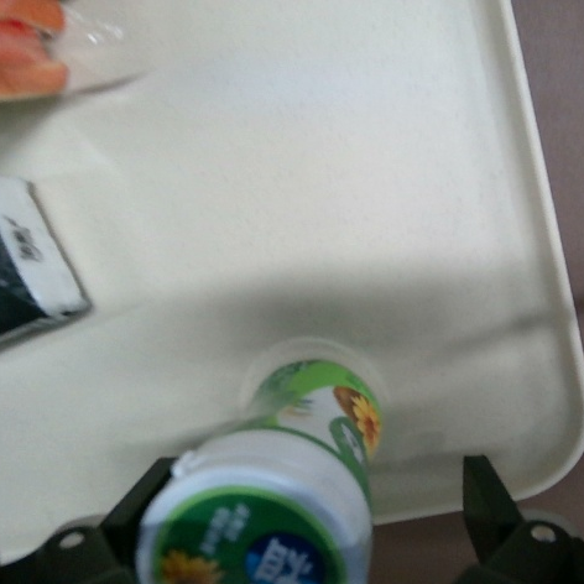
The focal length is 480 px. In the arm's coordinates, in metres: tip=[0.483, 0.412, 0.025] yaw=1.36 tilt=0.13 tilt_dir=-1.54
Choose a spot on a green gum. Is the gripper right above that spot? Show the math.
Green gum: at (266, 507)
Where the gripper would land: (344, 420)
Offset right in the picture ≈ 0.000 m
Offset up in the picture ≈ 0.020 m (as if seen from straight overhead; perspective puts the point's pixel below the landing spot)
Picture right, in the arm's axes = (cos(yaw), sin(yaw)) = (cos(1.36), sin(1.36)) = (0.209, 0.978)
Picture up, in the arm's axes = (-sin(yaw), cos(yaw)) = (-0.978, 0.209)
Move = offset right · picture right + offset up · picture up = 0.000 · (0.209, 0.978) + 0.020 · (-0.978, 0.209) = (-0.020, 0.004) m
Target = tip + move = (0.483, 0.412) + (-0.020, 0.004) = (0.463, 0.416) m
Distance to move = √((-0.020)² + 0.004²) = 0.02040 m
Lined up (within 0.02 m)? 0.02040 ≥ 0.02, so no
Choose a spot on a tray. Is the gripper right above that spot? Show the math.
Tray: at (328, 186)
Where the gripper would land: (344, 420)
Offset right in the picture ≈ -0.004 m
Offset up in the picture ≈ 0.090 m
Picture right, in the arm's axes = (cos(yaw), sin(yaw)) = (cos(1.36), sin(1.36)) = (0.209, 0.978)
Picture up, in the arm's axes = (-sin(yaw), cos(yaw)) = (-0.978, 0.209)
Move = offset right · picture right + offset up · picture up = -0.004 · (0.209, 0.978) + 0.090 · (-0.978, 0.209) = (-0.089, 0.015) m
Target = tip + move = (0.483, 0.412) + (-0.089, 0.015) = (0.394, 0.427) m
Distance to move = √((-0.089)² + 0.015²) = 0.090 m
Lined up (within 0.02 m)? 0.090 ≥ 0.02, so no
